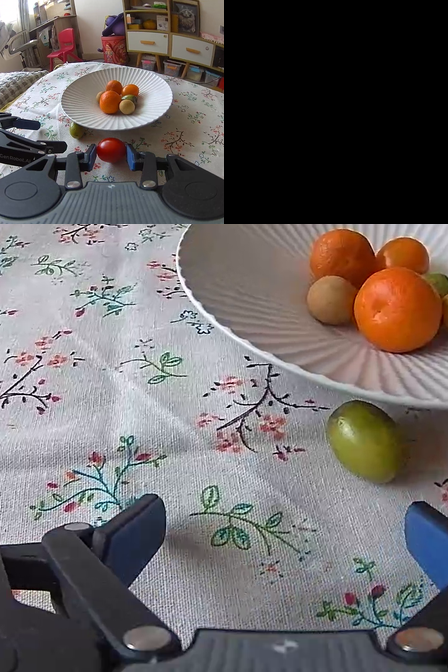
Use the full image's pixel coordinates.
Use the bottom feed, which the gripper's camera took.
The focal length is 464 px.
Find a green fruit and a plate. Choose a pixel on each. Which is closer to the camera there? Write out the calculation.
Green fruit: at (364, 441), depth ≈ 17.1 cm
Plate: at (237, 266), depth ≈ 23.5 cm
Comparison: 17.1 < 23.5
Answer: green fruit
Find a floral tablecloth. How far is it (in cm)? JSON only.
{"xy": [20, 359], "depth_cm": 20.9}
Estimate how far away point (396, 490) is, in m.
0.179
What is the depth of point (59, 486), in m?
0.165
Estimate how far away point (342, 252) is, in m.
0.237
